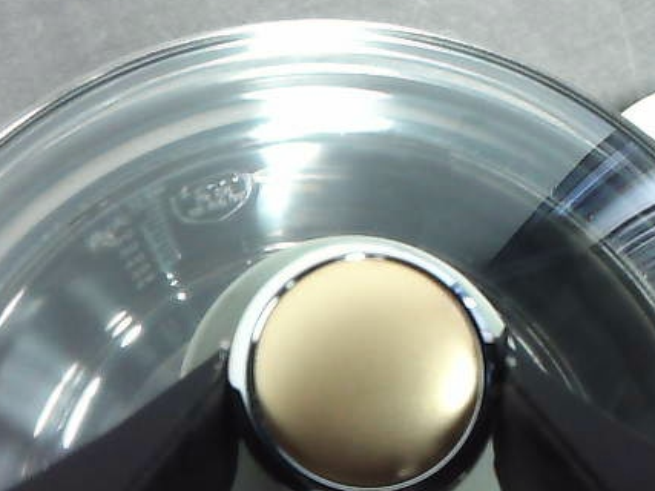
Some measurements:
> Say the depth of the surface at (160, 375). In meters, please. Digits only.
0.20
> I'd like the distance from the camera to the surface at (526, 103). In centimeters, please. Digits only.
18
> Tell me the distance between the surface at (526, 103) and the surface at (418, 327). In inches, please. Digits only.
4
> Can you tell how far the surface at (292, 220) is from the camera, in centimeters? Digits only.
19
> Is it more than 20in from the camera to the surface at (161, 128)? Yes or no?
no
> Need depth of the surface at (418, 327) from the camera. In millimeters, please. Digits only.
106
